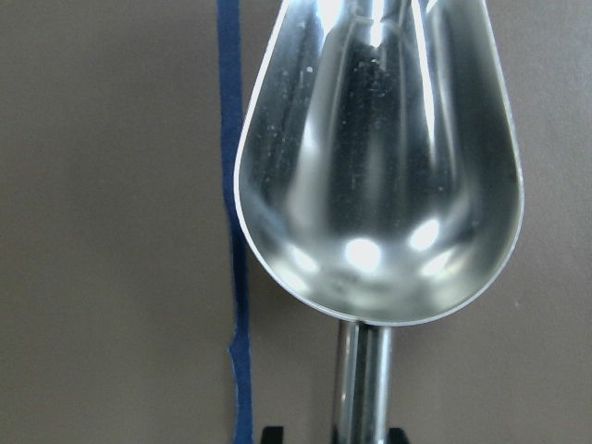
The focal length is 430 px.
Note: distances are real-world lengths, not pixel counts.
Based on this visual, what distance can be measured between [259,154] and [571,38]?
0.499 ft

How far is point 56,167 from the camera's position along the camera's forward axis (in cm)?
18.4

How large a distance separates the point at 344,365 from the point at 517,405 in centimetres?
8.1

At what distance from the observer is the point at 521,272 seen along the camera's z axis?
7.50 inches

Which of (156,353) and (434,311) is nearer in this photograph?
(434,311)

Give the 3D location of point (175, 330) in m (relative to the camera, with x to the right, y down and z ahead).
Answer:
(-0.053, 0.048, 0.185)

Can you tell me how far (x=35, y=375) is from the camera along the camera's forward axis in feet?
0.60

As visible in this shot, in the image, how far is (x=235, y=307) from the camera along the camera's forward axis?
0.19 metres

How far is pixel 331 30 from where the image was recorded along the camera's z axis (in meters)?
0.18

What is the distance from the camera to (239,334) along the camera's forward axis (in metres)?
0.18

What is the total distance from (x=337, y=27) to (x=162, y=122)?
3.36 inches

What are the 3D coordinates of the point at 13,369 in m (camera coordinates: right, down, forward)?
(-0.122, 0.064, 0.182)

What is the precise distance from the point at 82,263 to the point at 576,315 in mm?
219

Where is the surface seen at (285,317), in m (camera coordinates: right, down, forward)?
(-0.005, 0.042, 0.186)

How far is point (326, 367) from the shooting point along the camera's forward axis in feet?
0.61

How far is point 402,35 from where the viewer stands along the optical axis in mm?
184

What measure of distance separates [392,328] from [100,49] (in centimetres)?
17.6

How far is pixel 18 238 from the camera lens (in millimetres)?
183

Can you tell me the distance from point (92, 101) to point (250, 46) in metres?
0.07

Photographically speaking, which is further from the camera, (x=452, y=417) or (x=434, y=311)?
(x=452, y=417)
